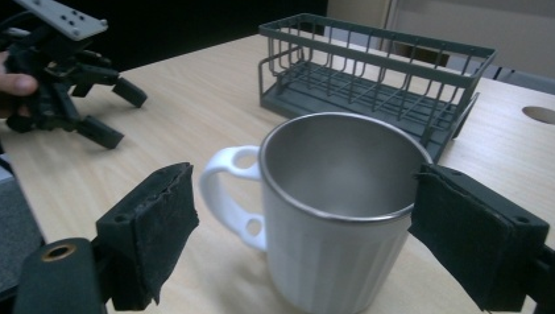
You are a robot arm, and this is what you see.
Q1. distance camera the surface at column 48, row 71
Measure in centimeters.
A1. 28.7 cm

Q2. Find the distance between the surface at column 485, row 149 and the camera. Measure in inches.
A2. 12.7 in

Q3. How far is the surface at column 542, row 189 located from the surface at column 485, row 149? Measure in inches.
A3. 2.6 in

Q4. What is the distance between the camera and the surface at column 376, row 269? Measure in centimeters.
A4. 14.7 cm

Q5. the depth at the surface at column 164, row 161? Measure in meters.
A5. 0.304 m

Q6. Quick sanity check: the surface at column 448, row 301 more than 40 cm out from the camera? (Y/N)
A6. N

